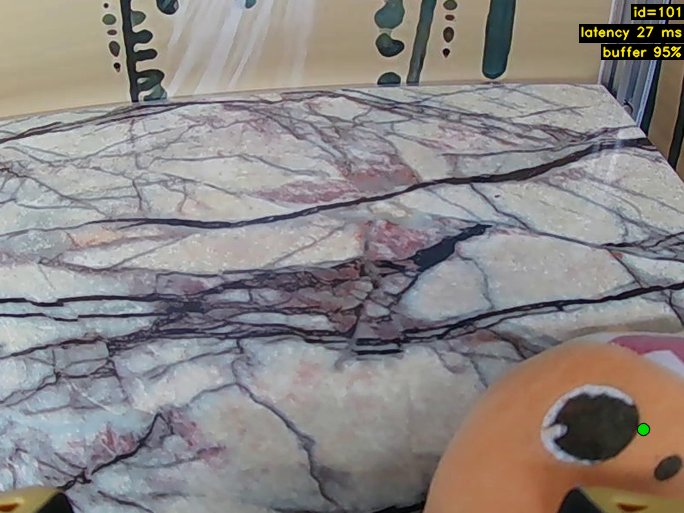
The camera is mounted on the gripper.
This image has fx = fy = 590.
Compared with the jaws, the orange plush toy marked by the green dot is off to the right.
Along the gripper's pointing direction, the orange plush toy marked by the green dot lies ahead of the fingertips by 14 mm.
